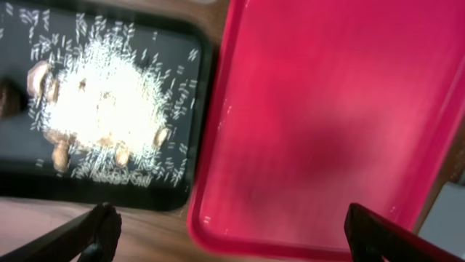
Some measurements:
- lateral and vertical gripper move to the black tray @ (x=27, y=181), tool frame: 8.3 in left and 3.2 in down
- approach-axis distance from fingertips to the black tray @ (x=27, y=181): 4.9 in
